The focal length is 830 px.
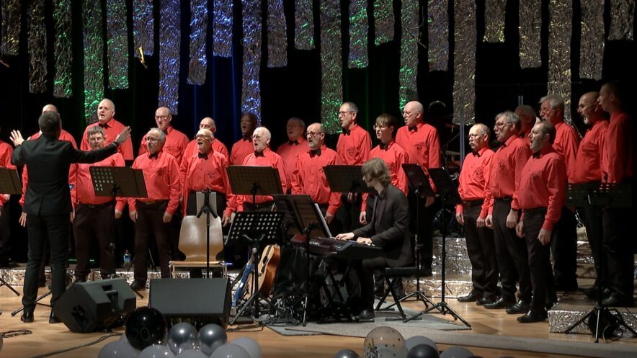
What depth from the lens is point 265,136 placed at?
31.5 feet

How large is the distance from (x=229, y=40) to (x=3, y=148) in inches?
124

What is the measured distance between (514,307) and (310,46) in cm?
444

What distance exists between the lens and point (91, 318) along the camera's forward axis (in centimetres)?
662

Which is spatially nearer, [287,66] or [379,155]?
[379,155]

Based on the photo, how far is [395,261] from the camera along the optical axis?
7.32 metres

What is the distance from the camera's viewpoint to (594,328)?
254 inches

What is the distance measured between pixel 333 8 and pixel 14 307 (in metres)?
5.21

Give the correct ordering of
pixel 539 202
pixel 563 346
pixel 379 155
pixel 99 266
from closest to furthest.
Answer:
pixel 563 346
pixel 539 202
pixel 379 155
pixel 99 266

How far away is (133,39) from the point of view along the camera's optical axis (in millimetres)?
11252

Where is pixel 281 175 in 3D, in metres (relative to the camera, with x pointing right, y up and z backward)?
(-0.43, 0.04, -9.69)

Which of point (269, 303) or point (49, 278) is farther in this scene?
point (49, 278)

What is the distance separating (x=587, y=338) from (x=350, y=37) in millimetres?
5257

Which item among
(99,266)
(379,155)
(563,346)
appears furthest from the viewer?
(99,266)

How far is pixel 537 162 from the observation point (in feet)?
23.7

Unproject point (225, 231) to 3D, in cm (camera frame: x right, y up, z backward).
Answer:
(-112, -63, -996)

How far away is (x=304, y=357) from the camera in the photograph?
5653 millimetres

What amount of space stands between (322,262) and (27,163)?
2.72 meters

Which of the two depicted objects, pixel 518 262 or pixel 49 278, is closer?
pixel 518 262

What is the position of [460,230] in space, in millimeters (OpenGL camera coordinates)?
(1763, -637, -10383)

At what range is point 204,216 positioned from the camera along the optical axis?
8581 millimetres

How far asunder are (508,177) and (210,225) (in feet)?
9.62

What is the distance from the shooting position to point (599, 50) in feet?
30.5
